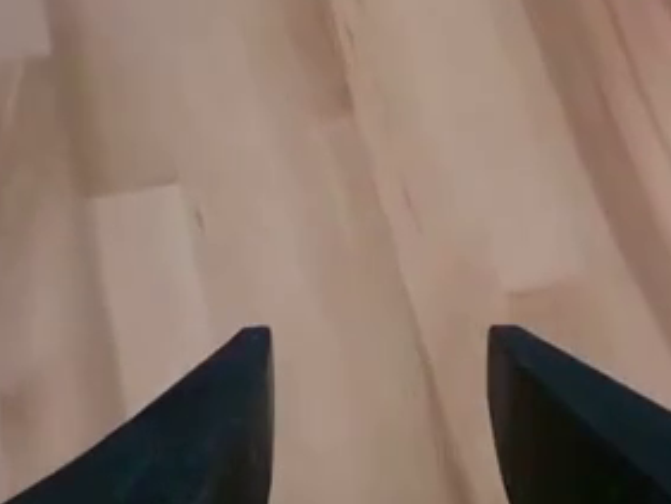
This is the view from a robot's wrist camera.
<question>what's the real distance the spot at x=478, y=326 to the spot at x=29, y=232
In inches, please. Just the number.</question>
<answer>8.3</answer>
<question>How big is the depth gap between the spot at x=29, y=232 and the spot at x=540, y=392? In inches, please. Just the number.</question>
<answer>10.1</answer>
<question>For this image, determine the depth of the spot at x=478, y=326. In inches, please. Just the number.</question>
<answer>14.4</answer>
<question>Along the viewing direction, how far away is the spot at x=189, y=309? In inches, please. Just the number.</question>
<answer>13.6</answer>
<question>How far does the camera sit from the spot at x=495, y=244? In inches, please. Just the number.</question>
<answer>15.0</answer>
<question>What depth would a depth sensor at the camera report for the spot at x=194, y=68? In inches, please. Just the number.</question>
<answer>15.1</answer>
